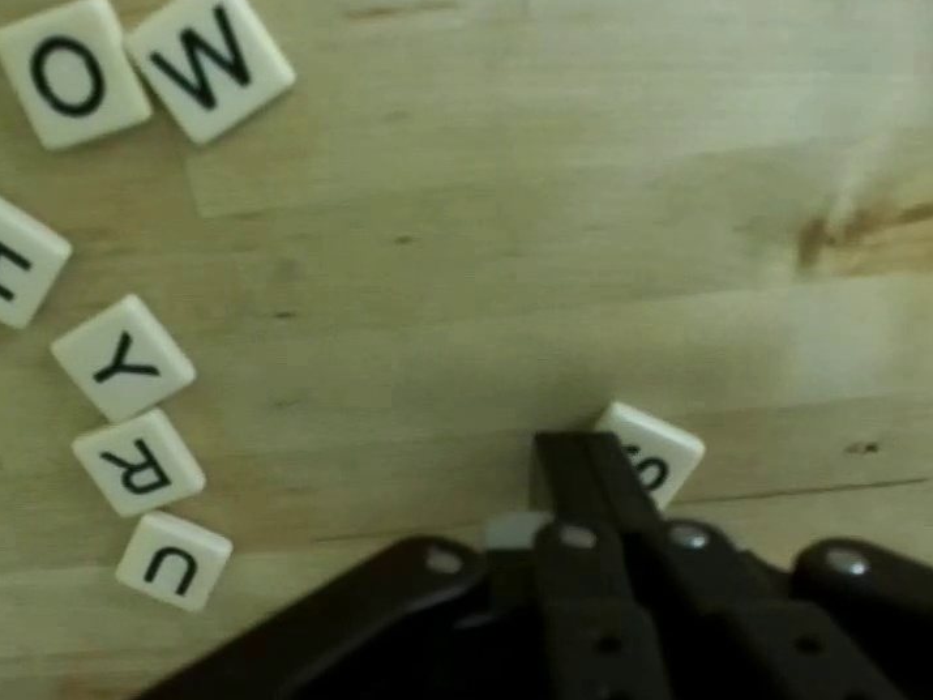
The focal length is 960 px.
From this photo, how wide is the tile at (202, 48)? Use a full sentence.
To grasp the tile at (202, 48), the gripper must open about 0.8 in.
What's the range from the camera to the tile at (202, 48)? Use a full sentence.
The distance from the camera to the tile at (202, 48) is 5.5 in.
